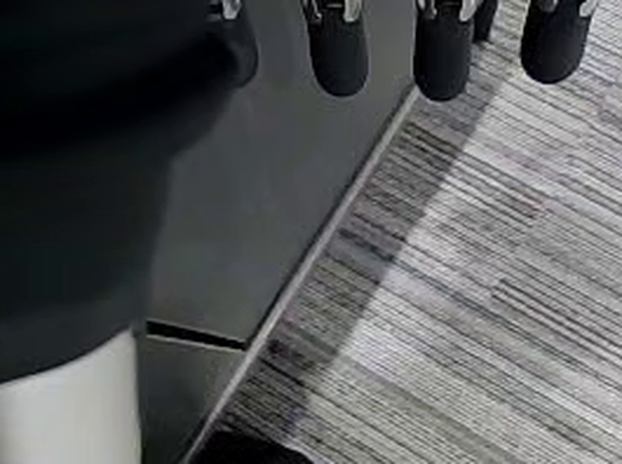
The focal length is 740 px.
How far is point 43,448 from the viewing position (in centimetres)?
6.4

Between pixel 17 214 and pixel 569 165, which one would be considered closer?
pixel 17 214

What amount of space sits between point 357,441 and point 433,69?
0.447 metres

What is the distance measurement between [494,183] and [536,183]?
0.117 feet

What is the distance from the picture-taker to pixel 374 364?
1.963ft

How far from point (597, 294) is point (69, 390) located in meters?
0.578

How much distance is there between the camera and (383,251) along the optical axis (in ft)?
2.044

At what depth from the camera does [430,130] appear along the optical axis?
2.120ft

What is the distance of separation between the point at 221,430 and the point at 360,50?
0.474m

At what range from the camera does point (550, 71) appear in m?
0.183

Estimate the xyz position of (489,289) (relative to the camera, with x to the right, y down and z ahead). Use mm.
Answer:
(148, 48, 597)

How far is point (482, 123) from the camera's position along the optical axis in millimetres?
639

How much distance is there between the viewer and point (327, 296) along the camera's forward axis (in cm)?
62.1

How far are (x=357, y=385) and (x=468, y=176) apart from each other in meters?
0.201

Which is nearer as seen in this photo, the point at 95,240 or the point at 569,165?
the point at 95,240

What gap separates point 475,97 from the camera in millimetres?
648

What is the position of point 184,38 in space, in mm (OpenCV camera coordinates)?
(-9, -14, 57)

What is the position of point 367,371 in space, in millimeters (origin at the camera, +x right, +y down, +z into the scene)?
(46, 114, 598)

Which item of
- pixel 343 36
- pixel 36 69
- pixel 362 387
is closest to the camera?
pixel 36 69

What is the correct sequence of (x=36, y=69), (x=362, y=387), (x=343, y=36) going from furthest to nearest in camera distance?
(x=362, y=387) > (x=343, y=36) > (x=36, y=69)

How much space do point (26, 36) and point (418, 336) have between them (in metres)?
0.568

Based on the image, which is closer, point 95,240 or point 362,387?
point 95,240

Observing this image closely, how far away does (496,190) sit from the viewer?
0.619 meters
